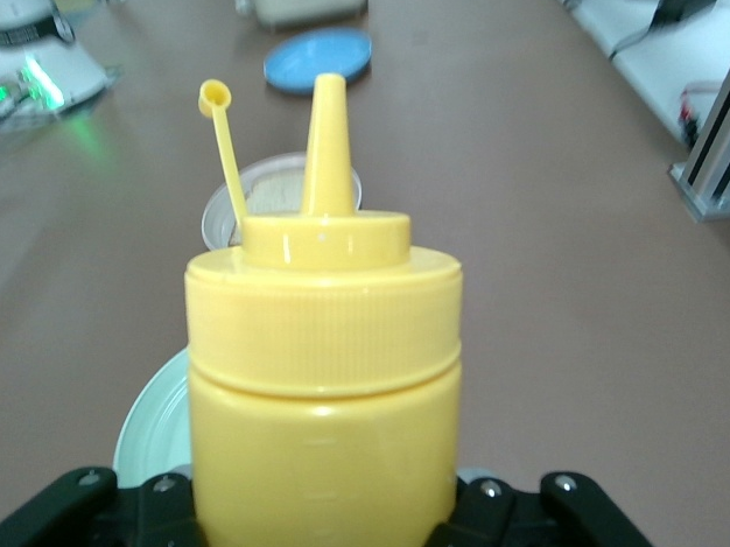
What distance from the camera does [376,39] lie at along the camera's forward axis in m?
0.89

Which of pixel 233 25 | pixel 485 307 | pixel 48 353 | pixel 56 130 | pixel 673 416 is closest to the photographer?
pixel 673 416

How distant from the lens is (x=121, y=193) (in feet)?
2.19

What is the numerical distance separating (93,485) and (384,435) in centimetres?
6.7

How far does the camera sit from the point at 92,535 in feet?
0.31

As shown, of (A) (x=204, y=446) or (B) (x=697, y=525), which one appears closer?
(A) (x=204, y=446)

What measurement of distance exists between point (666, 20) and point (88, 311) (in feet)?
3.25

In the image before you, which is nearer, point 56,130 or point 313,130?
point 313,130

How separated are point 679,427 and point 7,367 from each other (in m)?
0.63

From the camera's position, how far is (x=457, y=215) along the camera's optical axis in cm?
52.3

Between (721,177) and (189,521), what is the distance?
555 mm

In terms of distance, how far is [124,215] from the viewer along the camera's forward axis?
63.2 centimetres

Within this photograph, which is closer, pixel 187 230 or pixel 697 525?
pixel 697 525

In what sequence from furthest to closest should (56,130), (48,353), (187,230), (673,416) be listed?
1. (56,130)
2. (187,230)
3. (48,353)
4. (673,416)

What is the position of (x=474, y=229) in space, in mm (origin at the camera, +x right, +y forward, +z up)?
(122, 504, 50)

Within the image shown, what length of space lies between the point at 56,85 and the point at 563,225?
0.94 metres

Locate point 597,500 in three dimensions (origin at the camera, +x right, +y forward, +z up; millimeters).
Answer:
(51, 96, -50)

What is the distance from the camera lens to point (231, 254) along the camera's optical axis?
0.10 meters

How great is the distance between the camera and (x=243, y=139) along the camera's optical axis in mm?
715

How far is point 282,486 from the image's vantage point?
0.09 m

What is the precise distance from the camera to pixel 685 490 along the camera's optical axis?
30.6 cm

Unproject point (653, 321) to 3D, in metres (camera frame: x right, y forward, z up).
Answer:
(0.257, 0.394, -0.042)

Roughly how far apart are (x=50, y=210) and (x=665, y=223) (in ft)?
2.65
